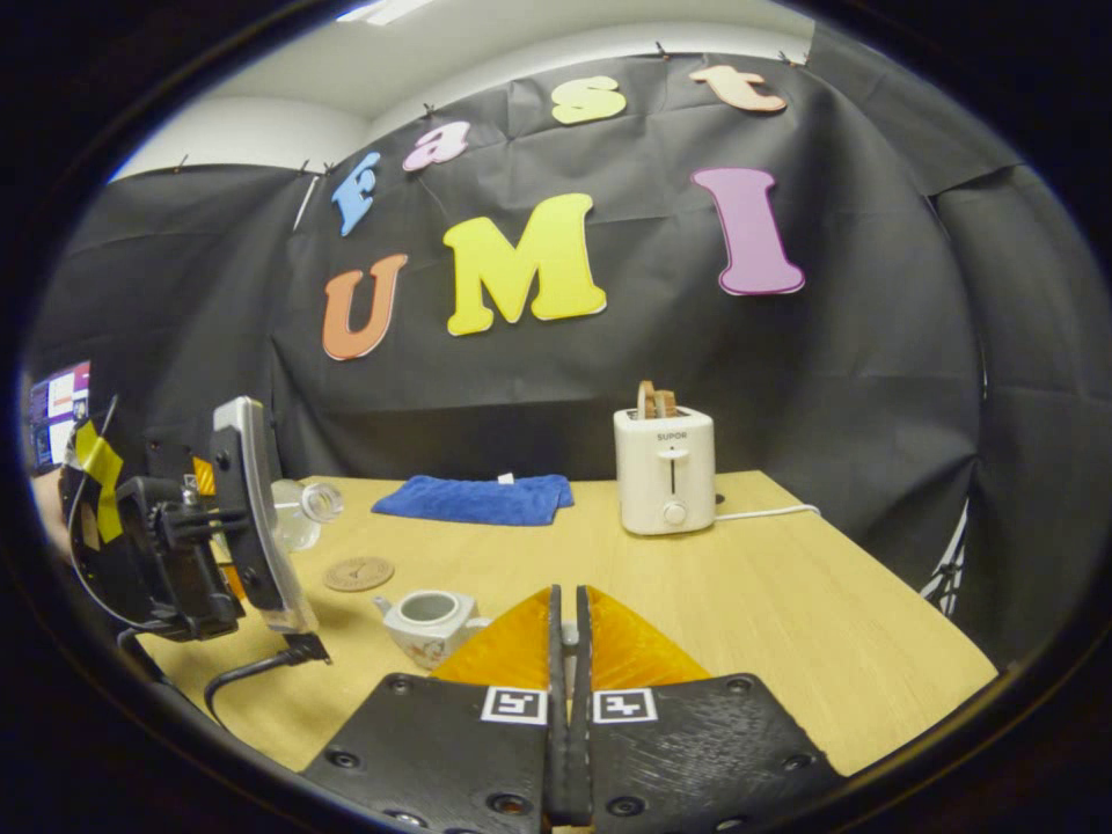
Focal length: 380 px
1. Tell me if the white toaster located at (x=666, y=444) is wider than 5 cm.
Yes
